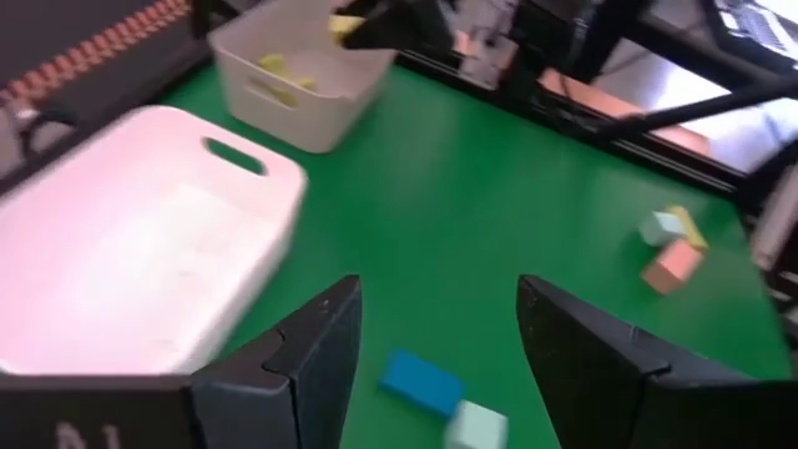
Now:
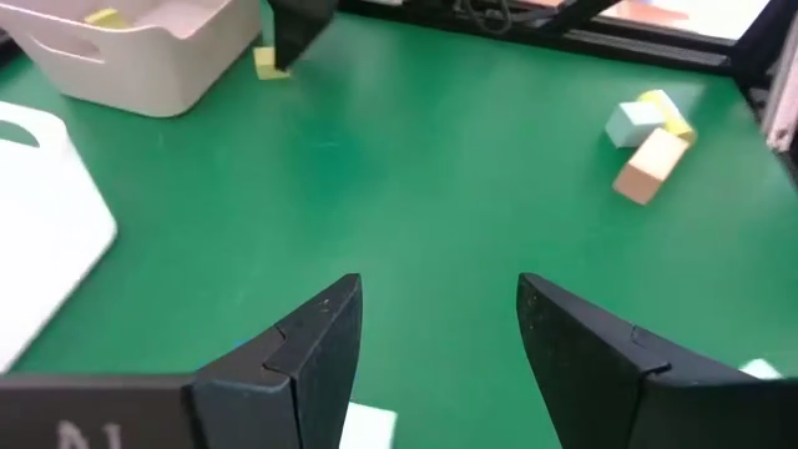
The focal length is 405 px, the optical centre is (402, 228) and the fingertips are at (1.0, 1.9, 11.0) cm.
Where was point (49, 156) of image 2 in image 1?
[268, 184]
